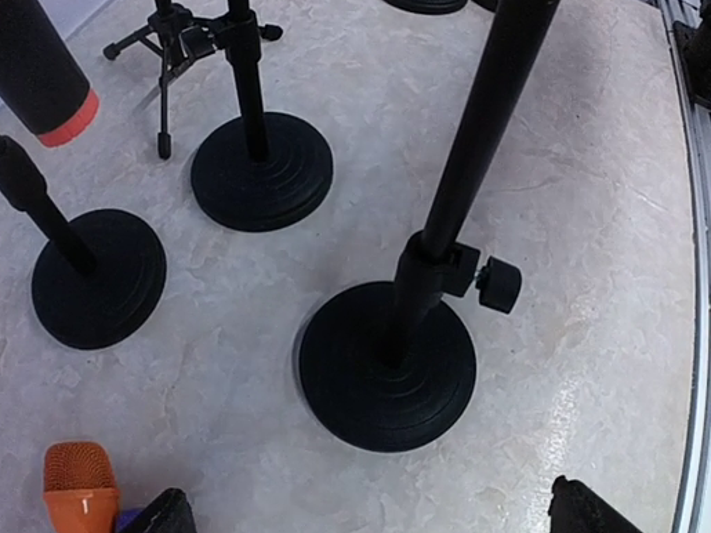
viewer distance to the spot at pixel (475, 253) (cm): 17.9
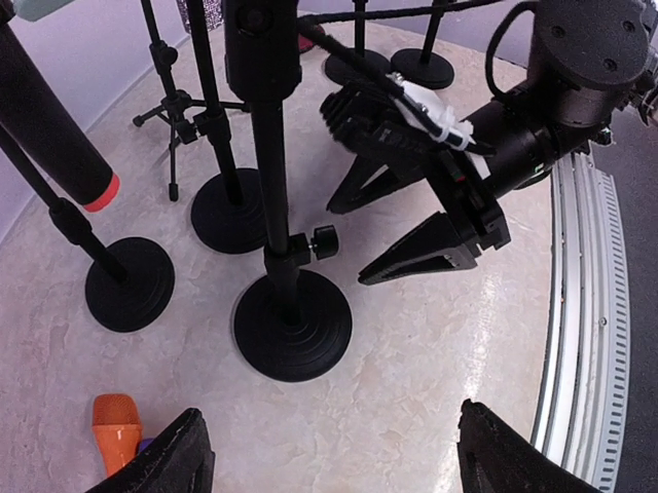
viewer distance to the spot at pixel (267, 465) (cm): 27.8
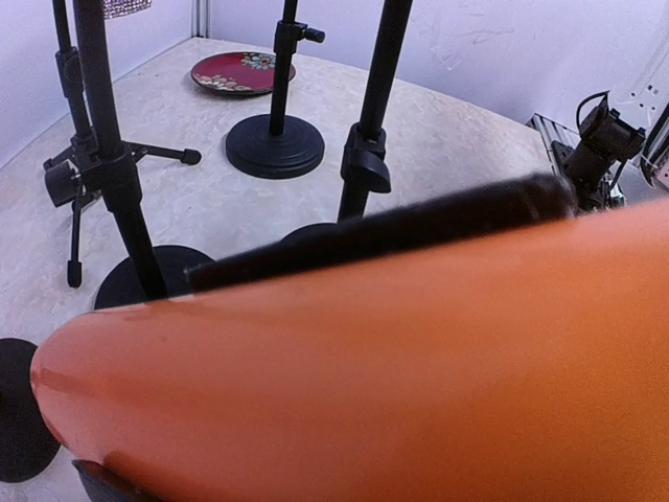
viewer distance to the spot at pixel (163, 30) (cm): 57.3
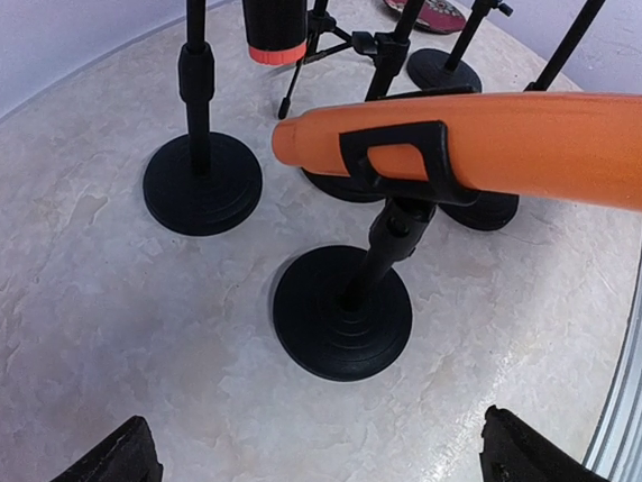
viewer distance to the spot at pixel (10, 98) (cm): 35.8
